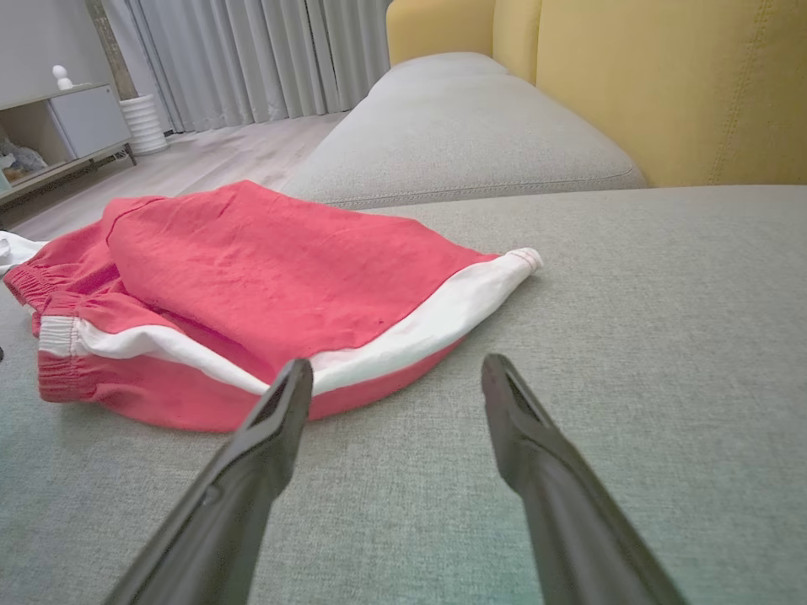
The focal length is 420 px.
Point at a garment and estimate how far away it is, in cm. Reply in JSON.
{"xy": [238, 279], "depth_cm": 23.8}
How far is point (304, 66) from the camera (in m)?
3.260
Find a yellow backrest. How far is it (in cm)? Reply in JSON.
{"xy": [744, 91], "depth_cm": 44.2}
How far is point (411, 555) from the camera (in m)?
0.151
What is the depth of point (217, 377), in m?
0.188
